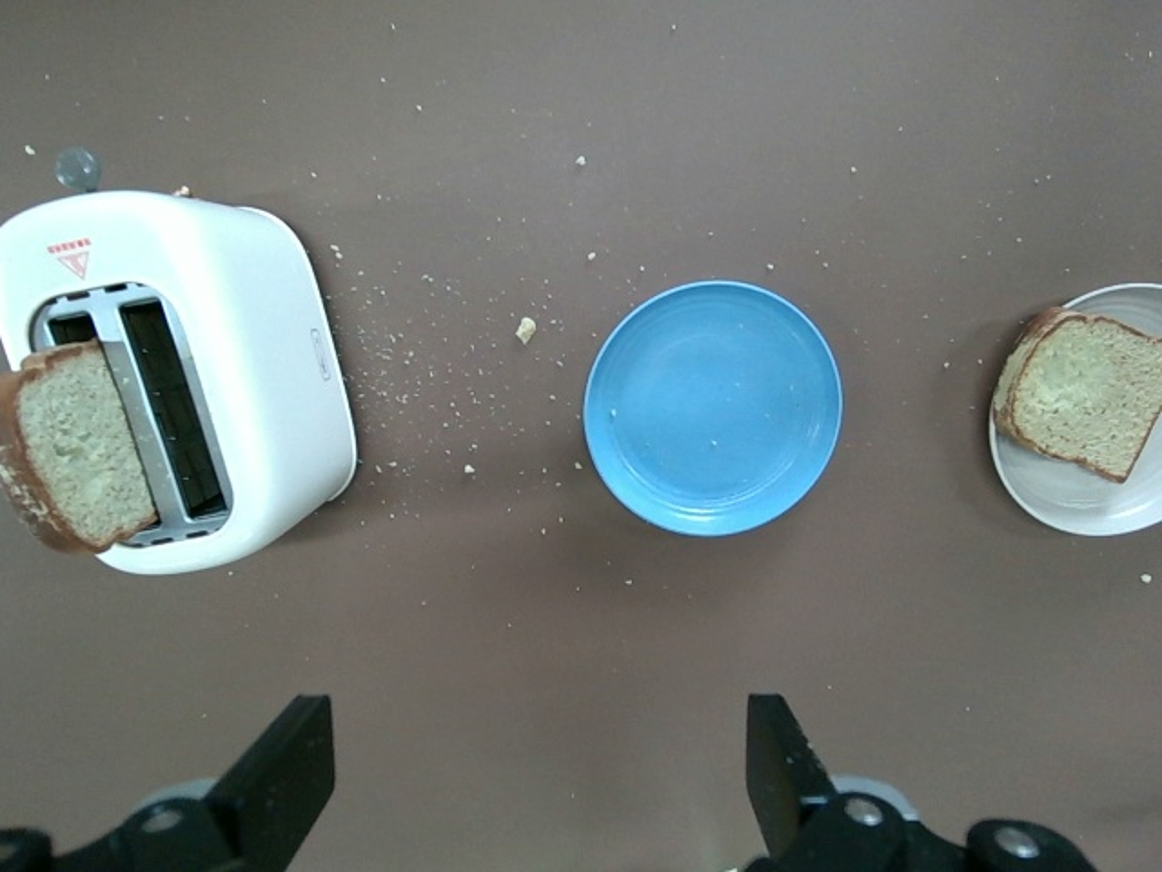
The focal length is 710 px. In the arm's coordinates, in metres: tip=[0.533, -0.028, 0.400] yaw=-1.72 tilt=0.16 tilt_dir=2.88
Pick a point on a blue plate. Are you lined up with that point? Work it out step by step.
Blue plate: pixel (712, 395)
Where the gripper would land: (582, 396)
Offset right in the picture ≈ 0.102 m
Offset up in the picture ≈ 0.000 m
Picture right, in the arm's axes = (cos(yaw), sin(yaw)) = (cos(-1.72), sin(-1.72)) = (-0.149, -0.989)
Picture up, in the arm's axes = (-sin(yaw), cos(yaw)) = (0.989, -0.149)
Move = offset right × picture right + offset up × picture up = 0.102 × (-0.149, -0.989) + 0.000 × (0.989, -0.149) = (-0.015, -0.101) m
Goal = tip + move = (0.533, -0.028) + (-0.015, -0.101) = (0.518, -0.129) m
Length of the move = √((-0.015)² + (-0.101)²) = 0.102 m
Lined up (within 0.02 m)? 0.102 ≥ 0.02, so no
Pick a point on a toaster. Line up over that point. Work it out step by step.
Toaster: pixel (200, 298)
Where the gripper would land: (582, 396)
Offset right in the picture ≈ -0.207 m
Offset up in the picture ≈ 0.089 m
Picture right, in the arm's axes = (cos(yaw), sin(yaw)) = (cos(-1.72), sin(-1.72)) = (-0.149, -0.989)
Picture up, in the arm's axes = (-sin(yaw), cos(yaw)) = (0.989, -0.149)
Move = offset right × picture right + offset up × picture up = -0.207 × (-0.149, -0.989) + 0.089 × (0.989, -0.149) = (0.119, 0.191) m
Goal = tip + move = (0.533, -0.028) + (0.119, 0.191) = (0.652, 0.163) m
Length of the move = √(0.119² + 0.191²) = 0.225 m
Lined up to begin with (within 0.02 m)? 0.225 ≥ 0.02, so no
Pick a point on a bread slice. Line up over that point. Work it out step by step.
Bread slice: pixel (75, 482)
Where the gripper would land: (582, 396)
Offset right in the picture ≈ -0.258 m
Offset up in the picture ≈ 0.000 m
Picture right, in the arm's axes = (cos(yaw), sin(yaw)) = (cos(-1.72), sin(-1.72)) = (-0.149, -0.989)
Picture up, in the arm's axes = (-sin(yaw), cos(yaw)) = (0.989, -0.149)
Move = offset right × picture right + offset up × picture up = -0.258 × (-0.149, -0.989) + 0.000 × (0.989, -0.149) = (0.038, 0.255) m
Goal = tip + move = (0.533, -0.028) + (0.038, 0.255) = (0.571, 0.227) m
Length of the move = √(0.038² + 0.255²) = 0.258 m
Lined up to begin with (within 0.02 m)? 0.258 ≥ 0.02, so no
